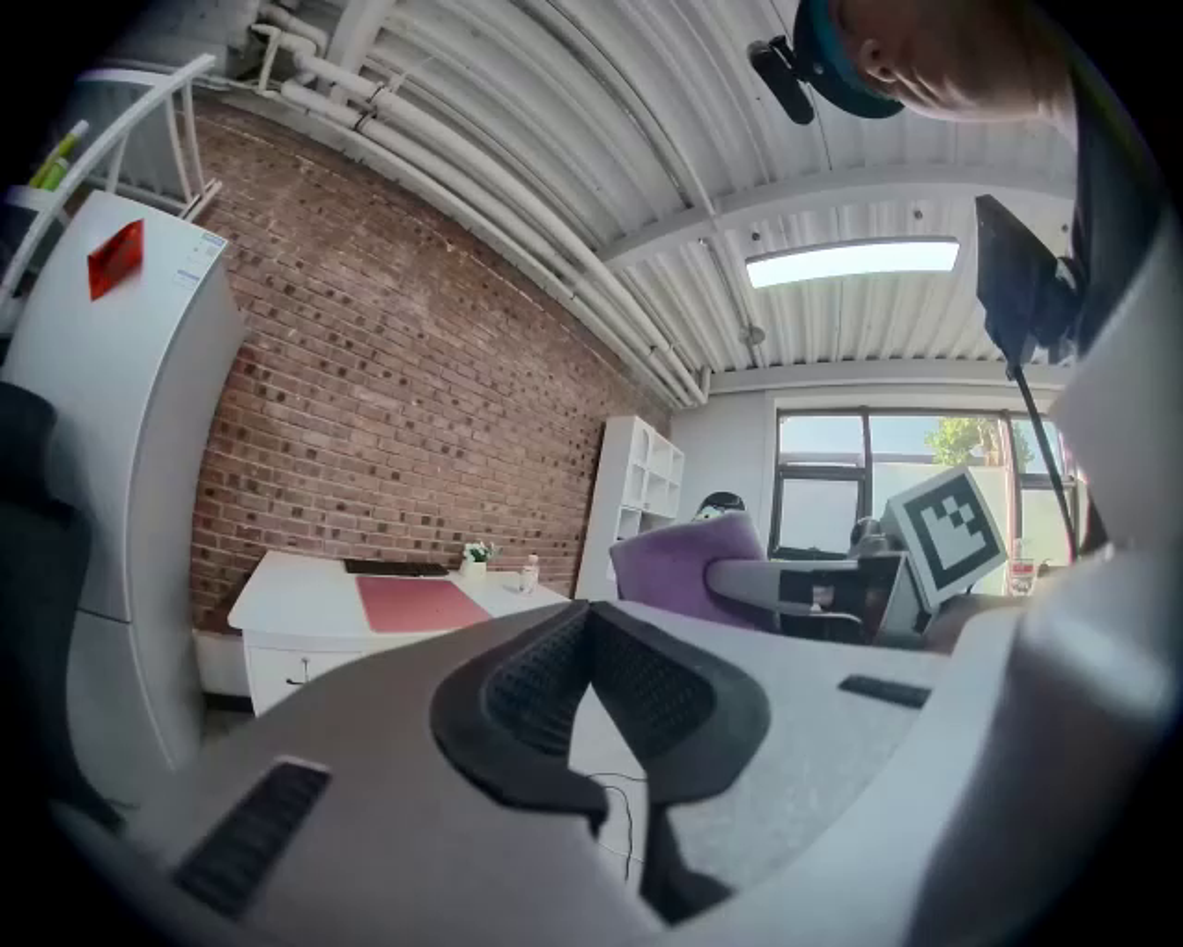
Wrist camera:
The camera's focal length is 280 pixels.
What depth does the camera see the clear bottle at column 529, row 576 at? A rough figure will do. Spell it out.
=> One hundred seventeen centimetres.
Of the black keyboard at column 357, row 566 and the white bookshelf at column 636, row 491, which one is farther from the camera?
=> The white bookshelf.
